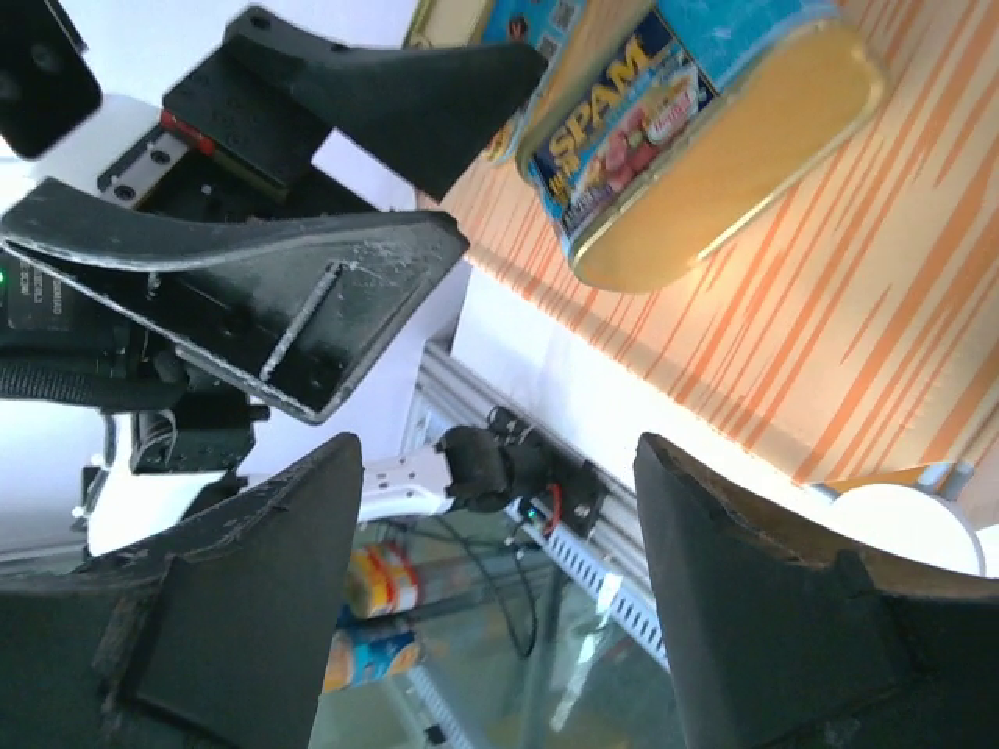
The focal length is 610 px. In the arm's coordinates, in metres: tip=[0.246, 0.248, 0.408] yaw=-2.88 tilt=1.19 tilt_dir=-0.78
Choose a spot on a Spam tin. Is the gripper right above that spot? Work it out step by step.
Spam tin: at (542, 24)
Going straight down, the gripper lands at: (692, 430)
Gap right in the image ≈ -0.069 m
Gap up in the image ≈ 0.170 m
Image right, in the arm's axes = (cos(yaw), sin(yaw)) = (cos(-2.88), sin(-2.88)) = (-0.966, -0.259)
Image up, in the arm's axes = (-sin(yaw), cos(yaw)) = (0.259, -0.966)
Move = gap right × image right + gap up × image up = -0.069 × (-0.966, -0.259) + 0.170 × (0.259, -0.966) = (0.111, -0.146) m
New position = tip + move = (0.246, 0.248) + (0.111, -0.146) = (0.357, 0.102) m
Length of the move = √(0.111² + (-0.146)²) = 0.183 m
Lined up (within 0.02 m)? 0.183 ≥ 0.02, so no
